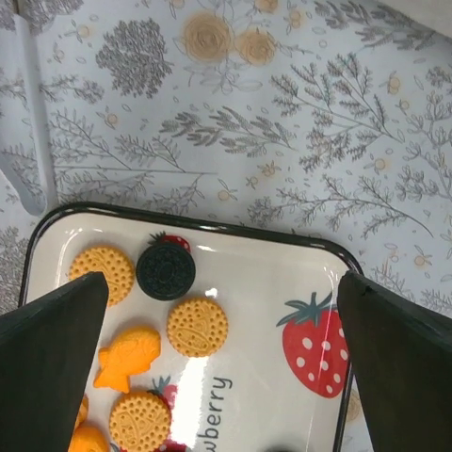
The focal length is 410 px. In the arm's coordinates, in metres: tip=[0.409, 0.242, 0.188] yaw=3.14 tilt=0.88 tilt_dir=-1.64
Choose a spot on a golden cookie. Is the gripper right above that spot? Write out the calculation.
Golden cookie: pixel (197, 325)
Where the gripper would land: (204, 253)
Gap right in the image ≈ -0.007 m
Gap up in the image ≈ -0.056 m
Image right, in the arm's axes = (cos(yaw), sin(yaw)) = (cos(3.14), sin(3.14)) = (-1.000, 0.002)
Image up, in the arm's axes = (-sin(yaw), cos(yaw)) = (-0.002, -1.000)
Move = gap right × image right + gap up × image up = -0.007 × (-1.000, 0.002) + (-0.056) × (-0.002, -1.000) = (0.007, 0.056) m
Target = tip + move = (0.409, 0.242) + (0.007, 0.056) = (0.416, 0.298) m
Distance to move = √(0.007² + 0.056²) = 0.056 m
Lined up (within 0.02 m)? 0.056 ≥ 0.02, so no
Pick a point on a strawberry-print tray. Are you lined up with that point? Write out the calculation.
Strawberry-print tray: pixel (255, 397)
Where the gripper would land: (204, 253)
Gap right in the image ≈ 0.041 m
Gap up in the image ≈ -0.120 m
Image right, in the arm's axes = (cos(yaw), sin(yaw)) = (cos(3.14), sin(3.14)) = (-1.000, 0.002)
Image up, in the arm's axes = (-sin(yaw), cos(yaw)) = (-0.002, -1.000)
Move = gap right × image right + gap up × image up = 0.041 × (-1.000, 0.002) + (-0.120) × (-0.002, -1.000) = (-0.041, 0.120) m
Target = tip + move = (0.409, 0.242) + (-0.041, 0.120) = (0.368, 0.362) m
Distance to move = √((-0.041)² + 0.120²) = 0.127 m
Lined up (within 0.02 m)? 0.127 ≥ 0.02, so no
